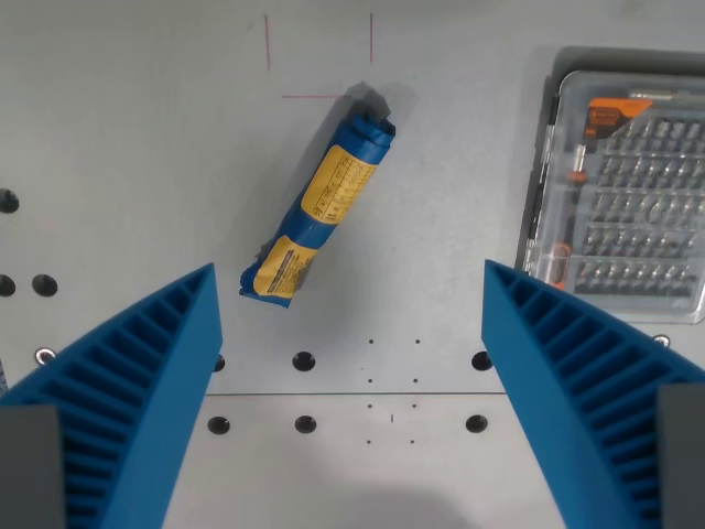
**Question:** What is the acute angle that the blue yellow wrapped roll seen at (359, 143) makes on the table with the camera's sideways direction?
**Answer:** 59°.

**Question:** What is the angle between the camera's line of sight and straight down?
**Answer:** 25°.

